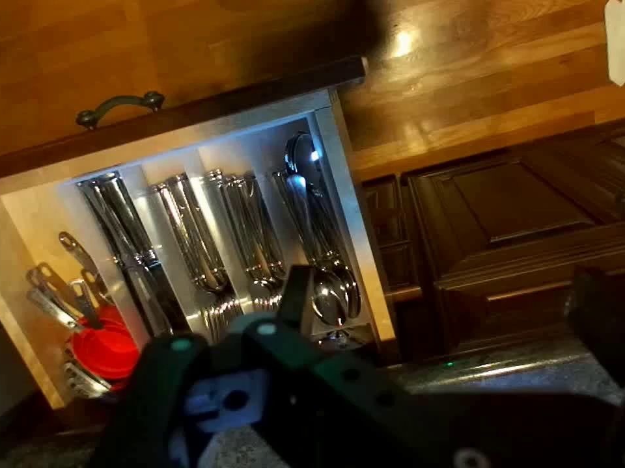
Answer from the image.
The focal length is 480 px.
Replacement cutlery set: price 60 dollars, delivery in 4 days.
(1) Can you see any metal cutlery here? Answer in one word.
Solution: Yes
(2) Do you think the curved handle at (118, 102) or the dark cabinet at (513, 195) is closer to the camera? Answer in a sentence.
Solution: Comparing the curved handle at (118, 102) and the dark cabinet at (513, 195), the smaller distance from the camera belongs to the curved handle.
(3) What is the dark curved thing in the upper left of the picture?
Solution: It is a drawer handle.
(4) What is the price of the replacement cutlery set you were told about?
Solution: 60 dollars
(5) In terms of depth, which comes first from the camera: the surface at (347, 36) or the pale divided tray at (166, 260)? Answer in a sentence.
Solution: Of the pale divided tray at (166, 260) and the surface at (347, 36), the one nearer the lens is the pale divided tray at (166, 260).
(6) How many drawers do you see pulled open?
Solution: One
